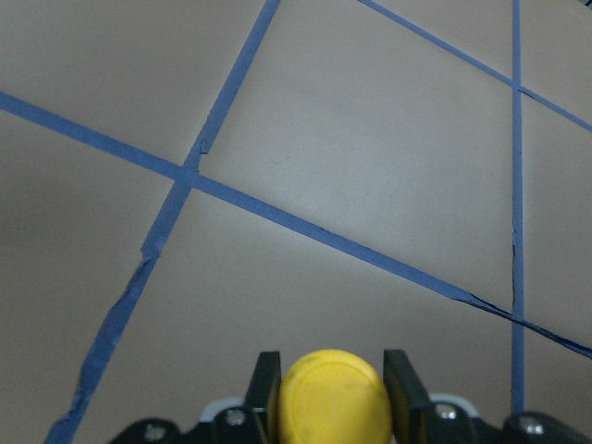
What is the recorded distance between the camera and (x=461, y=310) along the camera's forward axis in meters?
0.283

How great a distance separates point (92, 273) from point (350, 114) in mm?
204

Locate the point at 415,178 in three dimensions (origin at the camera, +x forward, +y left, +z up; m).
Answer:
(0.316, -0.087, 0.032)

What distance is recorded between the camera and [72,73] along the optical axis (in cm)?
25.0

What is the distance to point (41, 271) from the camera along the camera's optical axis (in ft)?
0.667

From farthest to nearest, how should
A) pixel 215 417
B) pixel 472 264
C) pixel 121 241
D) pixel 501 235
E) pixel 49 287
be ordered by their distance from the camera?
pixel 501 235 → pixel 472 264 → pixel 121 241 → pixel 49 287 → pixel 215 417

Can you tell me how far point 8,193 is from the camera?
0.212 m

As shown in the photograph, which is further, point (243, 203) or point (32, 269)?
point (243, 203)

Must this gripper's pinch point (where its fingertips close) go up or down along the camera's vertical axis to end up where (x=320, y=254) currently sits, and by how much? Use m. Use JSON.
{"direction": "up", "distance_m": 0.038}

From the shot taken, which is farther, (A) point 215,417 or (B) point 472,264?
(B) point 472,264

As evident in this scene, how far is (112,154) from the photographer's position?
0.239 metres

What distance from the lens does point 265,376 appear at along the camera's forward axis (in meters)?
0.137

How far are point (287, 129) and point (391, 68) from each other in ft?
0.412

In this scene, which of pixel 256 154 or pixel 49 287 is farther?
pixel 256 154

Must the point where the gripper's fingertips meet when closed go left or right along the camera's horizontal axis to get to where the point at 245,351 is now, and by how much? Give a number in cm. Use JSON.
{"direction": "left", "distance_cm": 3.9}

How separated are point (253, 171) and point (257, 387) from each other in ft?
0.528

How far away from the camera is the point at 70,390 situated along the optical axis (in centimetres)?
18.9

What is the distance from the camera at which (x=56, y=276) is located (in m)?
0.205

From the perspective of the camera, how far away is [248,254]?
0.803 feet

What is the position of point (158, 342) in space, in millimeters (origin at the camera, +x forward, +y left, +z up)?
(210, 68, -59)

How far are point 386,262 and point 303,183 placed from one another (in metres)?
0.073

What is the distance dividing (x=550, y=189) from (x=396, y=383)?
0.312 metres

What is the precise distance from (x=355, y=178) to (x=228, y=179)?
9.0 centimetres

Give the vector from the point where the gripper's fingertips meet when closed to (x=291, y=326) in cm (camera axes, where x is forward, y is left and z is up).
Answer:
(7.7, 1.5, 0.0)

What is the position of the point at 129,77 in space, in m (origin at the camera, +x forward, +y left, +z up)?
(0.263, 0.103, 0.089)

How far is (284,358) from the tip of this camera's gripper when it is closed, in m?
0.073

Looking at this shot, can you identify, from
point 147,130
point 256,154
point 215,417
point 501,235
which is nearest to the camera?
point 215,417
